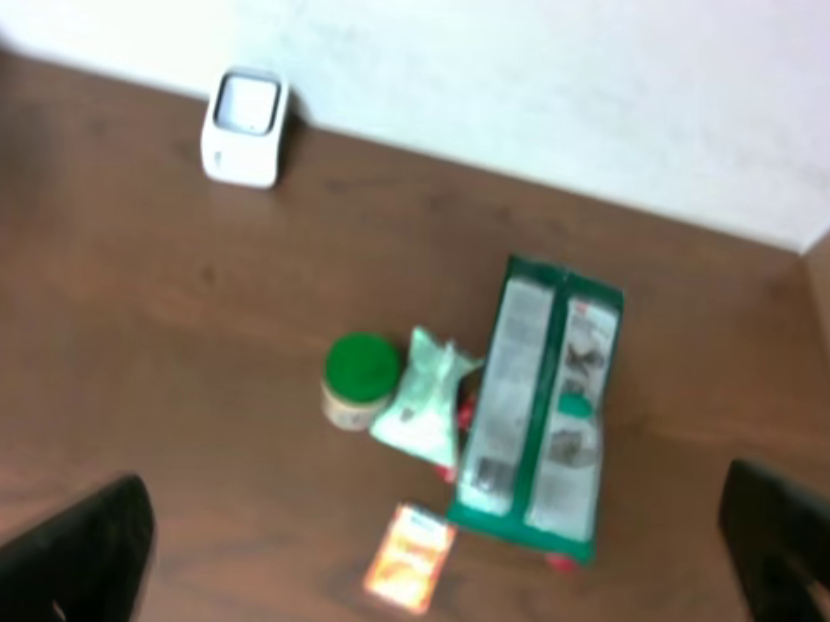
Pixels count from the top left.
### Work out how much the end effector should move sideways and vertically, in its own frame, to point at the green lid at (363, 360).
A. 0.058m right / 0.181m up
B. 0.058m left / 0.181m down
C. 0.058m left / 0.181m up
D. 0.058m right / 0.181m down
B. 0.058m left / 0.181m down

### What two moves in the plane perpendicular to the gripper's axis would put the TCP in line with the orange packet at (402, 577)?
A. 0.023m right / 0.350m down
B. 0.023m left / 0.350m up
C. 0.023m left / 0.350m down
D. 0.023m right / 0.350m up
C. 0.023m left / 0.350m down

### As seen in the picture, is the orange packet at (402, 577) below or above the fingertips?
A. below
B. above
A. below

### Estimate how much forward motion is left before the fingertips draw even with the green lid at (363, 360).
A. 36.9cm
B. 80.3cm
A. 36.9cm

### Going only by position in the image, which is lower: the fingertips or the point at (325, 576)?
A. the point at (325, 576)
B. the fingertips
A. the point at (325, 576)

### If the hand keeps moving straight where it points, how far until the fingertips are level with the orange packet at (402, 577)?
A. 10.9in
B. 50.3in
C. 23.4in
A. 10.9in

